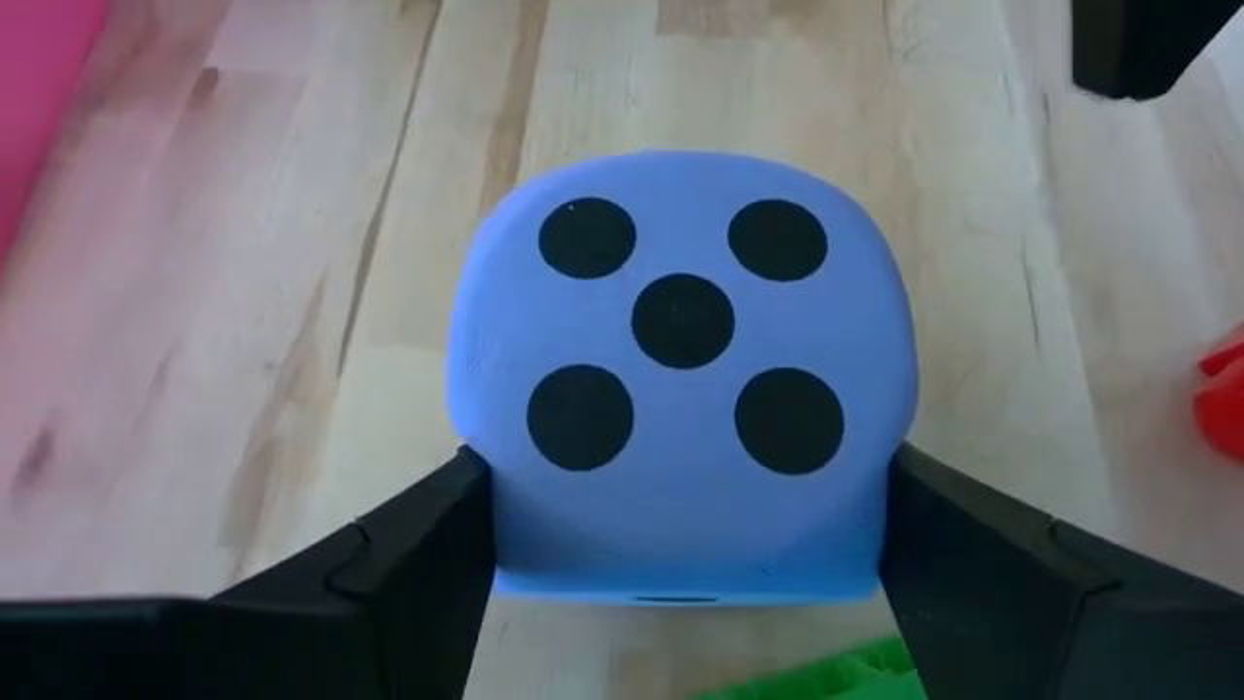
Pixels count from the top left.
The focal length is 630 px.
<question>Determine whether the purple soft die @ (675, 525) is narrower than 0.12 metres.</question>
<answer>yes</answer>
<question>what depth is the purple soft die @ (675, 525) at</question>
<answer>approximately 0.091 metres</answer>
